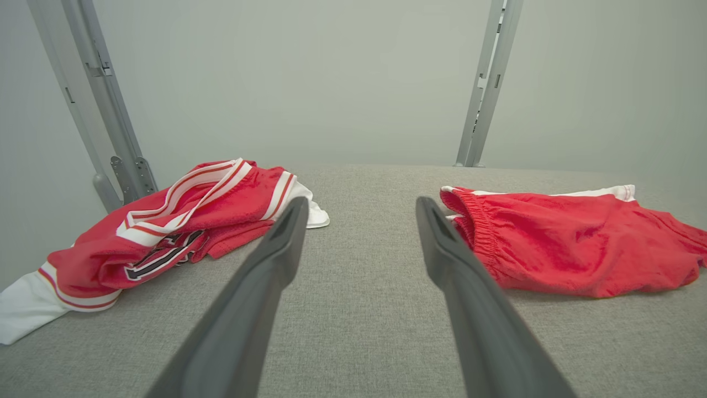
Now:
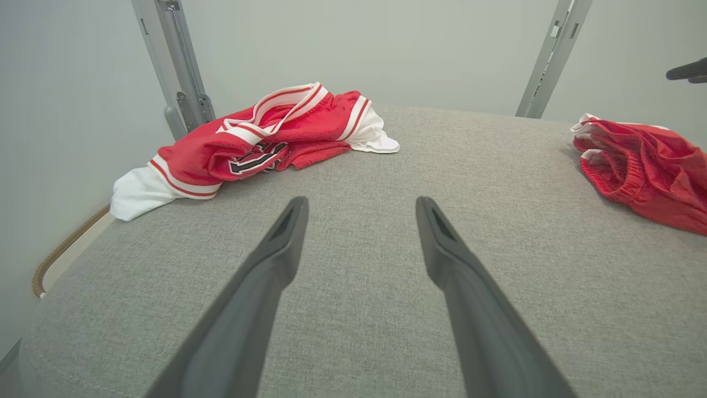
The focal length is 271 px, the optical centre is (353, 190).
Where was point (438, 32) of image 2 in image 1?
[374, 89]
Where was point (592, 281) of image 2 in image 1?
hidden
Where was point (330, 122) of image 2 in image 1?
[252, 202]
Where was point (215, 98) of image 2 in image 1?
[153, 161]
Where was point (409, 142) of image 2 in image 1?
[341, 212]
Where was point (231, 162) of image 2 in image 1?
[126, 268]
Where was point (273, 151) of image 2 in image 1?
[185, 242]
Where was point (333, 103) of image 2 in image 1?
[257, 179]
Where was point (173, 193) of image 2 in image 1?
[63, 307]
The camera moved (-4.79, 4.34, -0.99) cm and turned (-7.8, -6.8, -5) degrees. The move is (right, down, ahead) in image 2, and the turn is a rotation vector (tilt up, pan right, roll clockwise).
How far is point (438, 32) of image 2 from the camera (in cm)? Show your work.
Match in image 1: (374, 89)
Lens distortion: small
Corrected for the turn = (374, 89) rotated by (7.8, 6.8, 5) degrees = (420, 46)
Parallax in x = 420 - 438 = -18 px
Pixels from centre = 420 - 353 = 67 px
Depth = (focal length * move right - pixels from centre * move ahead) / parallax = (271 * (-4.79) - 67 * (-0.99)) / (-18) = (-1298.09 - (-66.33)) / (-18) = -1231.76 / (-18) = 68.4 cm
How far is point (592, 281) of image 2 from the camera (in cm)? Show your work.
Match in image 1: hidden, so can't triangulate
Estimated depth: about 20.9 cm
